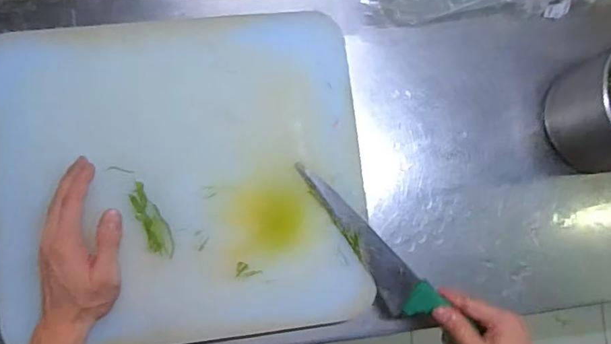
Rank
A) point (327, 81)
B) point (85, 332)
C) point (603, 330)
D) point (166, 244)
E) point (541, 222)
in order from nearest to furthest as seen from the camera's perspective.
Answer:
1. point (85, 332)
2. point (166, 244)
3. point (327, 81)
4. point (541, 222)
5. point (603, 330)

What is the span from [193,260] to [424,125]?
31.5 centimetres

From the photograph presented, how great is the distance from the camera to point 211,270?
1.643 feet

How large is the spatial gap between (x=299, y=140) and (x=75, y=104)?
0.789 feet

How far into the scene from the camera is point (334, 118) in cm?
54.8

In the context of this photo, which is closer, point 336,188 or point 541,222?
point 336,188

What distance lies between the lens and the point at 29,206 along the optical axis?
469 mm

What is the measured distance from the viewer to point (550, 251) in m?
0.61

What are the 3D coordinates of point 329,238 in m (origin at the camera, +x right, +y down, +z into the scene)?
(0.023, 0.074, 0.528)

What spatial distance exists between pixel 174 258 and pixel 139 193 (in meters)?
0.08

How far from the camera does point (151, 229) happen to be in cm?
48.8

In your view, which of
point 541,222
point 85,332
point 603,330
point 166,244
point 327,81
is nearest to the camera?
point 85,332

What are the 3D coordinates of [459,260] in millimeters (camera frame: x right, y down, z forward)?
(180, 108, 594)

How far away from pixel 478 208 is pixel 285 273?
250 mm

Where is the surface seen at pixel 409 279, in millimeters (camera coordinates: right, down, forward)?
(110, 118, 534)

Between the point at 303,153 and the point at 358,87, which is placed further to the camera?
the point at 358,87

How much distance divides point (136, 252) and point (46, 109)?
0.17 meters

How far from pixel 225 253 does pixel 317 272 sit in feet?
0.34

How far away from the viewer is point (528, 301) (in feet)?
1.96

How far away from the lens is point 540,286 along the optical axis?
0.61 m

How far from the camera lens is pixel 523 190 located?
614mm

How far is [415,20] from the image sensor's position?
60.1 cm

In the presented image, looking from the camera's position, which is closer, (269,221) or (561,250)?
(269,221)
